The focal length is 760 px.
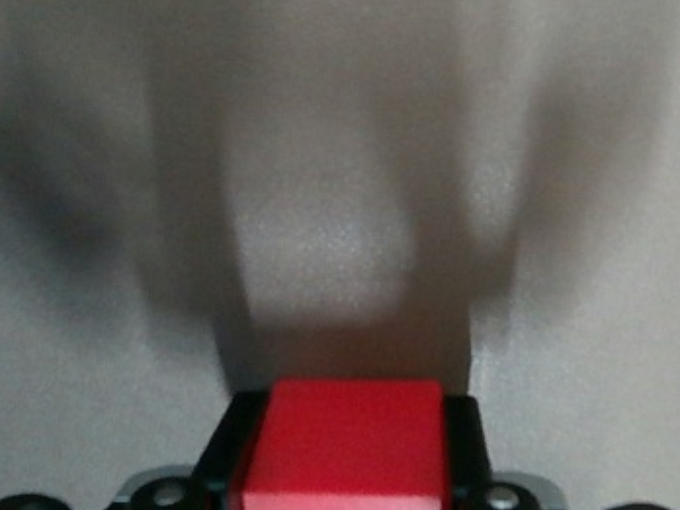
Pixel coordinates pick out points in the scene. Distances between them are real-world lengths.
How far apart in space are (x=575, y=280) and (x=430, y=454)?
47 millimetres

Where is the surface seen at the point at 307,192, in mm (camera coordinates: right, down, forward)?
(-6, -12, 147)

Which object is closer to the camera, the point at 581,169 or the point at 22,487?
the point at 581,169

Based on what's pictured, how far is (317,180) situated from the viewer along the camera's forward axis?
5.75 inches

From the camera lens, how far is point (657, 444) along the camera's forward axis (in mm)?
168

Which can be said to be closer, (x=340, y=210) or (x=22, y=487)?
(x=340, y=210)

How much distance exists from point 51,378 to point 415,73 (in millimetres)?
103

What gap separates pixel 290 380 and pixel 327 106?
59 mm

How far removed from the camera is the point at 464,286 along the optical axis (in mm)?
155

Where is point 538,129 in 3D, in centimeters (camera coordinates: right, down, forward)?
(3.7, -2.3, 13.8)

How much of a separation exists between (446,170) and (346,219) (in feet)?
0.072

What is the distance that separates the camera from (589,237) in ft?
0.482

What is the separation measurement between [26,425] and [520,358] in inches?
4.33

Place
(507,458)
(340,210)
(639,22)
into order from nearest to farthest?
(639,22), (340,210), (507,458)

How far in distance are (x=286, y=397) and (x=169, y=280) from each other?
1.35 inches

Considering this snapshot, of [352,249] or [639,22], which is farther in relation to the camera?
[352,249]

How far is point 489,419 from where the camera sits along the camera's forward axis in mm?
170

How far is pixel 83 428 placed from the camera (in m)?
0.177

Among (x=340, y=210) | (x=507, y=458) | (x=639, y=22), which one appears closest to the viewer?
(x=639, y=22)

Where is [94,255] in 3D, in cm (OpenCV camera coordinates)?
(-4.9, 0.0, 15.9)

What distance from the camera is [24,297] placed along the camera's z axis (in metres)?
0.163

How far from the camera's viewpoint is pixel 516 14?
5.07 inches

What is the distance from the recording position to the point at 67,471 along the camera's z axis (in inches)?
7.22
